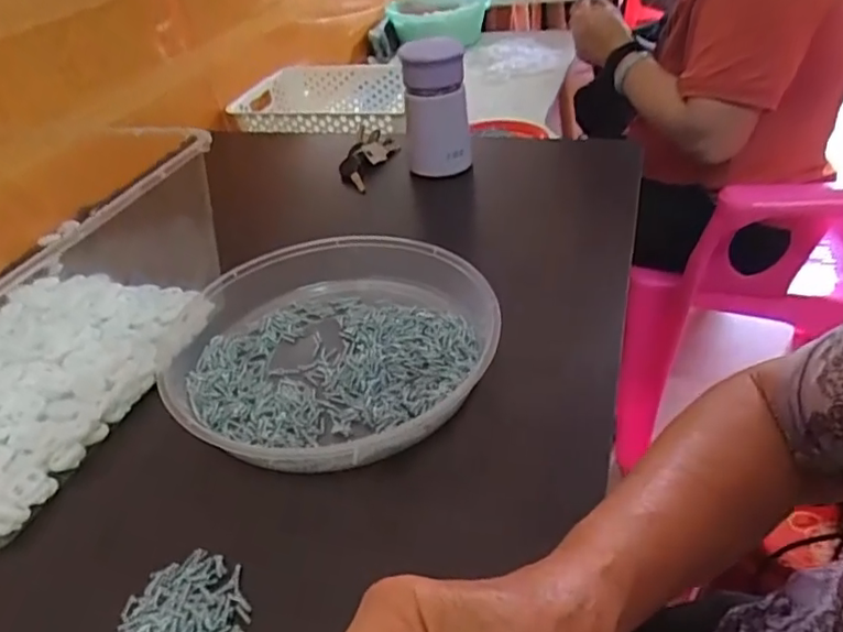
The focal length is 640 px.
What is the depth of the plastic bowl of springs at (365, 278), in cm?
46.2
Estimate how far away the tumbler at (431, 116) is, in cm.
68.2
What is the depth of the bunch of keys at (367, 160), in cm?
74.4
